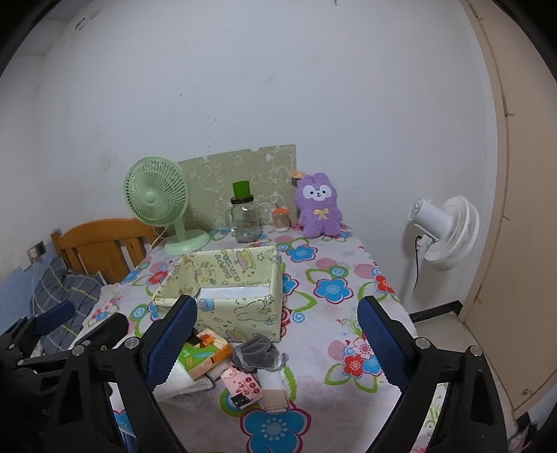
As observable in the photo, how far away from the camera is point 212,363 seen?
23.9 centimetres

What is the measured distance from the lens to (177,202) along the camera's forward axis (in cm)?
55.6

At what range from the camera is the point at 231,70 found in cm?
56.5

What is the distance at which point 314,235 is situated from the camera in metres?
0.65

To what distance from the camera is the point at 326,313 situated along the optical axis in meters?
0.36

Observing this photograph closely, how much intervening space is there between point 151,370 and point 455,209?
0.86 metres

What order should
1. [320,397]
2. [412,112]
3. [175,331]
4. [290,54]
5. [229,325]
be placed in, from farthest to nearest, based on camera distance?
[412,112], [290,54], [229,325], [320,397], [175,331]

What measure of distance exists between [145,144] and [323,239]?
2.475ft

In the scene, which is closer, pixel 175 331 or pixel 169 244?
pixel 175 331

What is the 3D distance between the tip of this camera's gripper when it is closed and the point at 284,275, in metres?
0.36

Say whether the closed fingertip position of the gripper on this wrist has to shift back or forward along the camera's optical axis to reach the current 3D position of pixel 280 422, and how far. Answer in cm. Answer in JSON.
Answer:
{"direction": "forward", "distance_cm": 6.2}

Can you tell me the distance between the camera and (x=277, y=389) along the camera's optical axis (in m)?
0.22

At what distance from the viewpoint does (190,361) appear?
22.7 centimetres

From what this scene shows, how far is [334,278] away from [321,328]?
0.477ft

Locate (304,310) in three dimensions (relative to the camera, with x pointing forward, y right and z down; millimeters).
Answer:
(376, 51, 132)

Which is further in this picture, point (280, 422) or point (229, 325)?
point (229, 325)

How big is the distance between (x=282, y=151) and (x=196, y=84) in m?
0.41

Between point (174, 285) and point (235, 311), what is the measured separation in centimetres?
15.0

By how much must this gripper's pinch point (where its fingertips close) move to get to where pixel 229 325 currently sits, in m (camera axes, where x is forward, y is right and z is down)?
(0.167, -0.072, 0.093)

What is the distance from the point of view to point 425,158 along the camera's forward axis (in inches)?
26.33

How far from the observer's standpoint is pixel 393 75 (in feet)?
1.78

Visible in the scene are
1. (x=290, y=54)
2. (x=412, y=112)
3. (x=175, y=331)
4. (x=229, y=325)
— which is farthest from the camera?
(x=412, y=112)

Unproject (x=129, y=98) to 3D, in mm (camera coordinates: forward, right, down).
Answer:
(574, -598, -571)

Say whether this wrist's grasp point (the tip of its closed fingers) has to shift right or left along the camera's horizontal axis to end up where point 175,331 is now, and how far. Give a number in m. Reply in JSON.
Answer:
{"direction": "left", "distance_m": 0.047}

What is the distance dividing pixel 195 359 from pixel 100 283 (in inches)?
40.01

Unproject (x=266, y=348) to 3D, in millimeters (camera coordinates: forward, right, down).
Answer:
(254, -13, 143)

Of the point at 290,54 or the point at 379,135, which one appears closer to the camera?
the point at 290,54
